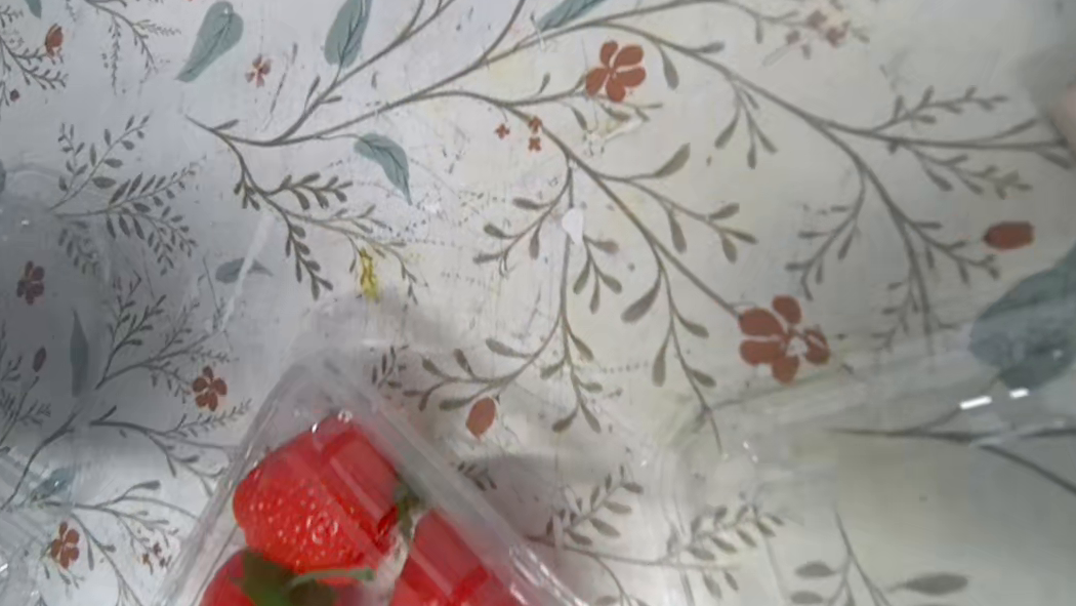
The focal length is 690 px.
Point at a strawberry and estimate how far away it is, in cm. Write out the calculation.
Pixel: (313, 501)
Edge pixels: (253, 549), (393, 468)
Apparent size = √((393 − 253)² + (549 − 468)²) = 162 px
Physical size ≈ 4.0 cm
Distance from the camera = focal length × physical size / apparent size = 690 × 4.0 / 162 = 17.0 cm
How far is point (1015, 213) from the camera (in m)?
0.145
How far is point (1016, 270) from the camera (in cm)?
14.4
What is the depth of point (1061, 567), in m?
0.136
